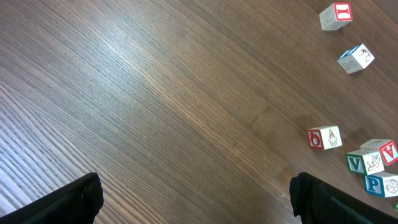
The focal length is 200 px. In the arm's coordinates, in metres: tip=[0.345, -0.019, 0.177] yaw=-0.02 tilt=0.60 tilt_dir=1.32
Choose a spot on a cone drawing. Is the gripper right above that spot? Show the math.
Cone drawing: at (332, 135)
Going straight down, the gripper lands at: (177, 153)
Error right in the image ~ 0.219 m
Error up in the image ~ 0.027 m
Image right, in the arm's axes = (cos(yaw), sin(yaw)) = (cos(-0.02), sin(-0.02)) = (1.000, -0.020)
Image up, in the arm's axes = (-sin(yaw), cos(yaw)) = (0.020, 1.000)
Move = error right * image right + error up * image up = 0.219 * (1.000, -0.020) + 0.027 * (0.020, 1.000) = (0.220, 0.023) m
Goal = tip + move = (0.345, -0.019) + (0.220, 0.023) = (0.565, 0.004) m
Length of the move = sqrt(0.220**2 + 0.023**2) = 0.221 m
Lined up (within 0.02 m)? 0.221 >= 0.02, so no
